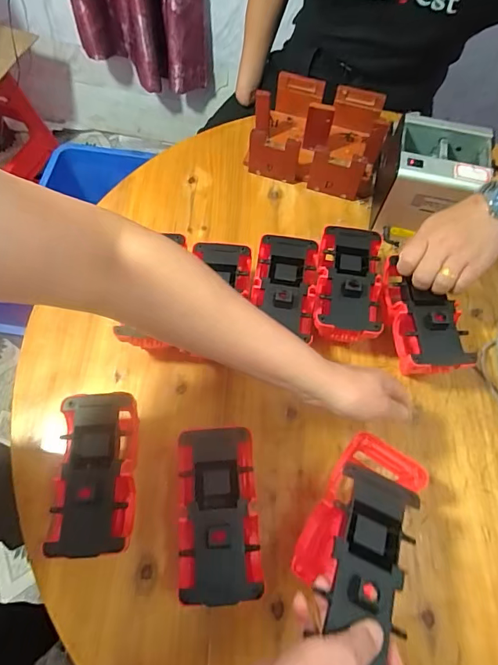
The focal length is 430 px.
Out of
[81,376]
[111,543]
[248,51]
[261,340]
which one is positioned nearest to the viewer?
[261,340]

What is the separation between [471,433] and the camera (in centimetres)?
57.9

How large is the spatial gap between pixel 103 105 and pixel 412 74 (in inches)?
49.93

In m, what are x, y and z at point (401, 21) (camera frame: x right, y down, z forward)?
(0.247, -0.503, 0.653)

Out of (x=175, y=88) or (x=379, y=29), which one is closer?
(x=379, y=29)

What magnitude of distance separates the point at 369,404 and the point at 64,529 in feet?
1.013

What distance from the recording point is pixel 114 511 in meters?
0.446

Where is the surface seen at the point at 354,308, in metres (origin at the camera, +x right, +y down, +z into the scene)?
(0.128, -0.033, 0.536)

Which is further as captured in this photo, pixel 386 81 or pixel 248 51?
pixel 248 51

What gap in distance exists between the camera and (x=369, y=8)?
661mm

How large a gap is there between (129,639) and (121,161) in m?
1.167

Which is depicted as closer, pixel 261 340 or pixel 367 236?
pixel 261 340

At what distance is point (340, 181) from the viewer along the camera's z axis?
0.682 meters

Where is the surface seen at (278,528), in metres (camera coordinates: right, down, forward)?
(0.032, 0.216, 0.523)

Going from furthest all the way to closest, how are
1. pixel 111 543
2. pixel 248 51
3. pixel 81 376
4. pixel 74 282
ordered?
pixel 248 51
pixel 81 376
pixel 111 543
pixel 74 282

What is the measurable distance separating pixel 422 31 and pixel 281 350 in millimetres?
633

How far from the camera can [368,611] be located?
0.363 metres

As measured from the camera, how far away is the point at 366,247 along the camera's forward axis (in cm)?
57.0

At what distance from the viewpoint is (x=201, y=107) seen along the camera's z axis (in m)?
1.495

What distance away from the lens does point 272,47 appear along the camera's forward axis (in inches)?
37.98

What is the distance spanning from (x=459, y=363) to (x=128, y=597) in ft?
1.468

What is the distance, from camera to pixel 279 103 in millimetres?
770

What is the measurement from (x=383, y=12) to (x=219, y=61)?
895mm
